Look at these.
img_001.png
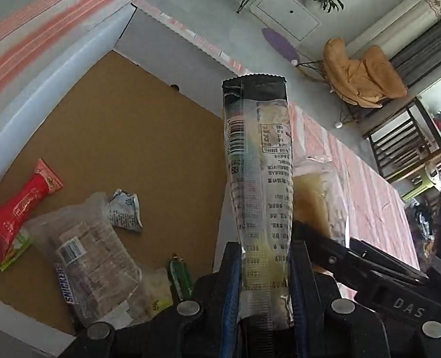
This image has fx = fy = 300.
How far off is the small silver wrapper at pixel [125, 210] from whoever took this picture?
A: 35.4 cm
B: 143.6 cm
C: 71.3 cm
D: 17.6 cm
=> A
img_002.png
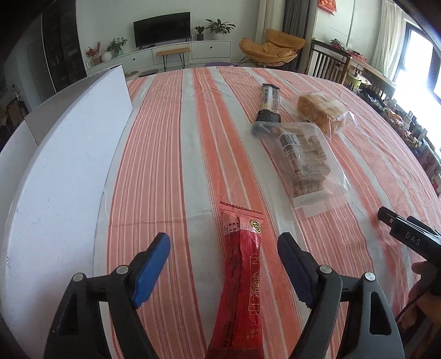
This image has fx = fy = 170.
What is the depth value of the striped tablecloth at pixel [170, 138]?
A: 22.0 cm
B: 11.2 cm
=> A
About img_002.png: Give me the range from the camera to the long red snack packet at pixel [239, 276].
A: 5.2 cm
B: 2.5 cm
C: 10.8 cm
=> C
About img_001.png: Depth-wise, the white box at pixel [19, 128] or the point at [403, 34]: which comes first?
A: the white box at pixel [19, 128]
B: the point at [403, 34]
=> A
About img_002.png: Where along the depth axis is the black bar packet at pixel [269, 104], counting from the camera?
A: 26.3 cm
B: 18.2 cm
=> A
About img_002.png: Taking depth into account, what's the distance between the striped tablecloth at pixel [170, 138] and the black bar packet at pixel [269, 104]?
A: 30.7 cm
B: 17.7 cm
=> B
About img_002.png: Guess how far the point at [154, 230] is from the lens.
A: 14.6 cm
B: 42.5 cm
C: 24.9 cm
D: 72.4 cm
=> A
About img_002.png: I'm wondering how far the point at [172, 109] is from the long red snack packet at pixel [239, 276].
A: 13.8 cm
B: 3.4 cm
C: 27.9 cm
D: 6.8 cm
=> C
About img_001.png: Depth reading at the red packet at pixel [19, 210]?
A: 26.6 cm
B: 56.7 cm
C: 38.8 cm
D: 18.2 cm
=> A
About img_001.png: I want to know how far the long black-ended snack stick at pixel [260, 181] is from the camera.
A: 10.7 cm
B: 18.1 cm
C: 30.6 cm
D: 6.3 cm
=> A
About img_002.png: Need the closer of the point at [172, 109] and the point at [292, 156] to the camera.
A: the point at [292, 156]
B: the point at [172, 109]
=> A
